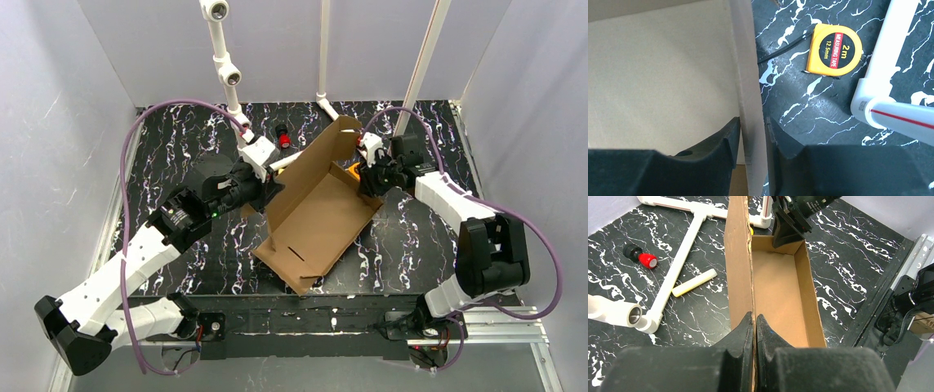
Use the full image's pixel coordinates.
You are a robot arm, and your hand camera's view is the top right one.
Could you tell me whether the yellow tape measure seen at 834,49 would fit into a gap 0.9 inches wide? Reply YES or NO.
NO
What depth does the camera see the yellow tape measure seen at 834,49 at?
It's about 7.8 inches away.
